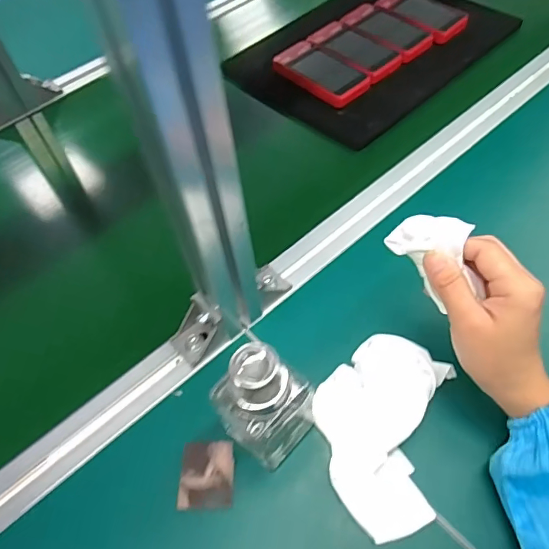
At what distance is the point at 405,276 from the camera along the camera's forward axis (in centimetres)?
43.3

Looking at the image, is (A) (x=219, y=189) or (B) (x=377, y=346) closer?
(A) (x=219, y=189)

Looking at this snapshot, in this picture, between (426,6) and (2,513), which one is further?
(426,6)

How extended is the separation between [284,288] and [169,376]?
129mm

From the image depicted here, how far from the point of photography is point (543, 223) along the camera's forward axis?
0.540 metres

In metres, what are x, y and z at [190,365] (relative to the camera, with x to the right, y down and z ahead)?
(-0.072, 0.079, 0.400)

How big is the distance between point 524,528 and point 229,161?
0.299 m

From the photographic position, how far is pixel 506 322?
302mm

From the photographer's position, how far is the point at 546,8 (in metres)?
0.684

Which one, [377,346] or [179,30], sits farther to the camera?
[377,346]

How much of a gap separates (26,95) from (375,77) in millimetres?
440

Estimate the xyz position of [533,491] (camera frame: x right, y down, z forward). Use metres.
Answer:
(0.168, 0.141, 0.297)

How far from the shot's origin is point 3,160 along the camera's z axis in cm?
62.4

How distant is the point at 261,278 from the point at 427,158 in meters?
0.238

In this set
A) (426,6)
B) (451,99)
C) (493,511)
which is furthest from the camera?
(426,6)

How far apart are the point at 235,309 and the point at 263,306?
45 millimetres

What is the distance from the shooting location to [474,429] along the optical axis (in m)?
0.364

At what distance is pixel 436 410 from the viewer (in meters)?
0.383

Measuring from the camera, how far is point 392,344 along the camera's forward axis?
0.366m

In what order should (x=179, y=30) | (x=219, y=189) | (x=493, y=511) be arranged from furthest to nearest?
(x=493, y=511) > (x=219, y=189) > (x=179, y=30)

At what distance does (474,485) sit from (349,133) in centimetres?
38.5

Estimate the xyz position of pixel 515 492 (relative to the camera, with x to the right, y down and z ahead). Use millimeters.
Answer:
(159, 144, 302)

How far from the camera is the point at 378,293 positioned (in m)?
0.436
